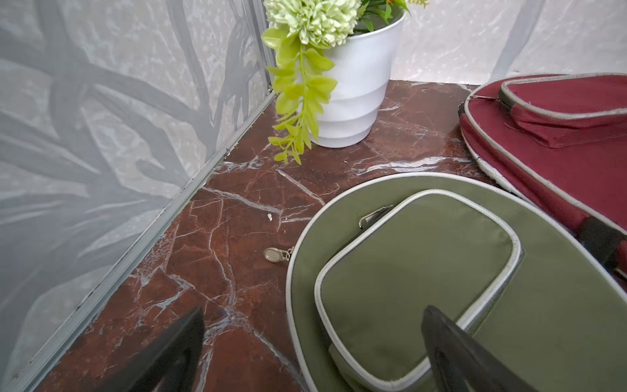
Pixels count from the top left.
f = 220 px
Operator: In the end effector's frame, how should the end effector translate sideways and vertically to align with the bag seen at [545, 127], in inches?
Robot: Go 8.1 in to the right and 2.0 in up.
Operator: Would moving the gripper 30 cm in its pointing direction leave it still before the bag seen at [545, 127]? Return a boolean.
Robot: false
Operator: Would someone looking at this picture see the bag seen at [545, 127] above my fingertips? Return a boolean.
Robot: True.
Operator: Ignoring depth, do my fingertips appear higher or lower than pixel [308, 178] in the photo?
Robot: In the photo, the fingertips appear lower than pixel [308, 178].
